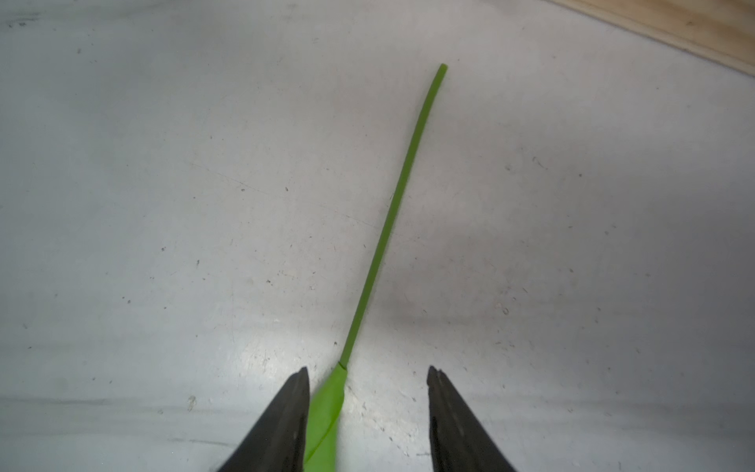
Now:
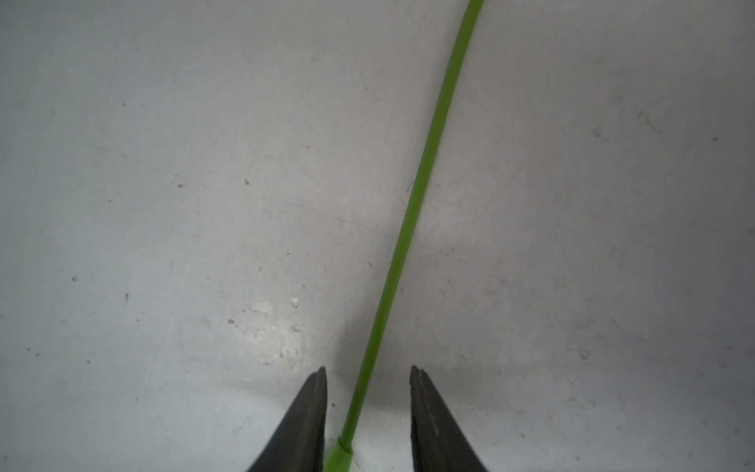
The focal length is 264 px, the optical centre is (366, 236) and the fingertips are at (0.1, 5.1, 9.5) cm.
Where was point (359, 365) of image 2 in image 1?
[353, 316]
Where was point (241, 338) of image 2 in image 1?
[274, 293]
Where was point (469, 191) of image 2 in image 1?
[429, 200]
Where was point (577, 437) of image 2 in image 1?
[502, 370]
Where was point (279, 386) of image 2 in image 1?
[298, 328]
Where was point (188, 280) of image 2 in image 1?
[242, 252]
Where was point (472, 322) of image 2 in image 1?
[431, 287]
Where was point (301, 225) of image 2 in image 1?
[320, 218]
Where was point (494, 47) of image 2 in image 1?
[445, 115]
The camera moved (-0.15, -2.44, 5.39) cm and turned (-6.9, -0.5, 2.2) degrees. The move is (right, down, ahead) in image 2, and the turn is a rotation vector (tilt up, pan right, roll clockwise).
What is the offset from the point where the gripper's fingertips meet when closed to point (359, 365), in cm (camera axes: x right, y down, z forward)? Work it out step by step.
Same point in image 1: (353, 316)
Lens distortion: small
With the camera's turn undone = (353, 316) rotated by (6.9, 0.5, -2.2) degrees = (358, 283)
Disparity in y = 283 - 365 = -82 px
Pixels from centre = 283 - 236 = 47 px
Depth = (focal length * move down - pixels from centre * move ahead) / disparity = (264 * (-2.44) - 47 * 5.39) / (-82) = (-644.16 - 253.33) / (-82) = -897.49 / (-82) = 10.9 cm
Right of the camera ≈ -0.3 cm
Down from the camera ≈ 5.0 cm
From the fingertips = (right, down, depth) - fingertips = (-0.3, 5.0, 10.9) - (0.1, 5.1, 9.5) = (-0.4, -0.1, 1.4) cm
If I closed now, would that point be between the fingertips? maybe
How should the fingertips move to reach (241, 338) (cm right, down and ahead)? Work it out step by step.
Same point in image 1: (274, 293)
Lens distortion: small
With the camera's turn undone = (274, 293) rotated by (6.9, 0.5, -2.2) degrees = (280, 264)
Disparity in y = 264 - 338 = -74 px
Pixels from centre = 264 - 236 = 28 px
Depth = (focal length * move down - pixels from centre * move ahead) / disparity = (264 * (-2.44) - 28 * 5.39) / (-74) = (-644.16 - 150.92) / (-74) = -795.08 / (-74) = 10.7 cm
Right of the camera ≈ -5.1 cm
Down from the camera ≈ 3.9 cm
From the fingertips = (right, down, depth) - fingertips = (-5.1, 3.9, 10.7) - (0.1, 5.1, 9.5) = (-5.2, -1.2, 1.2) cm
If I closed now, would that point be between the fingertips? no
